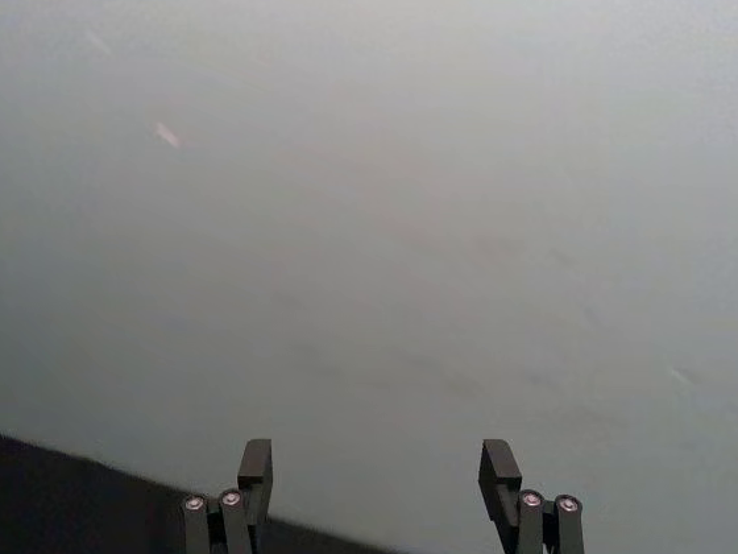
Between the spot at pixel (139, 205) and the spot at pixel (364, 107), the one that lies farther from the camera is the spot at pixel (139, 205).
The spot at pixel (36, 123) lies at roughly 532 mm from the camera.
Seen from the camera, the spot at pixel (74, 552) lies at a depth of 430 mm.
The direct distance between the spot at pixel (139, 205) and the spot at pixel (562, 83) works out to 395 mm.
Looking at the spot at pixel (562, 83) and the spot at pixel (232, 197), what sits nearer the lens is the spot at pixel (562, 83).
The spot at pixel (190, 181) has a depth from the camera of 487 mm.
